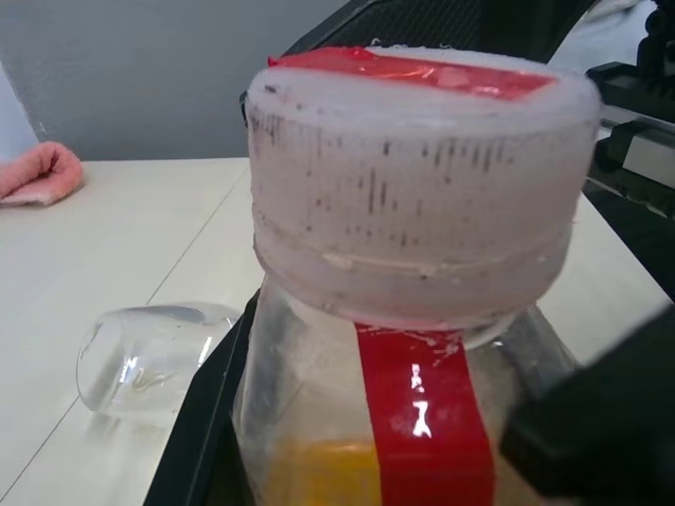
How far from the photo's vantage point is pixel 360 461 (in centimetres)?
6.1

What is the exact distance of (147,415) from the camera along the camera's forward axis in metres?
0.240

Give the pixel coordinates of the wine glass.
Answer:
(149,359)

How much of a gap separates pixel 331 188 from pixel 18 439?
278mm

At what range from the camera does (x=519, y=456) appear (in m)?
0.061

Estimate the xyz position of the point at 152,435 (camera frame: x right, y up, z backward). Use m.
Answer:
(-0.104, -0.100, -0.230)

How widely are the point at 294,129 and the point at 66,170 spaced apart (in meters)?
0.617

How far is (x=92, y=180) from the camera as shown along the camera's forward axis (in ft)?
1.862

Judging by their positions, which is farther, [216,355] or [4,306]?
[4,306]

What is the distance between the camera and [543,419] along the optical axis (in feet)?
0.205

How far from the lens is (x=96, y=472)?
217 mm

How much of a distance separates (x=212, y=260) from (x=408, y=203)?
13.29 inches

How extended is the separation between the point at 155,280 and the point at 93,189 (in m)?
0.271

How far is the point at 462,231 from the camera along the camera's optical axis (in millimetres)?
66

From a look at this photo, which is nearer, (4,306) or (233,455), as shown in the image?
(233,455)

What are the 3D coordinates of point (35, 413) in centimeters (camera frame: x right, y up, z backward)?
(-18.4, -9.5, -24.8)

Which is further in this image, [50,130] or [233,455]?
[50,130]

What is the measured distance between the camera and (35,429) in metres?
0.240
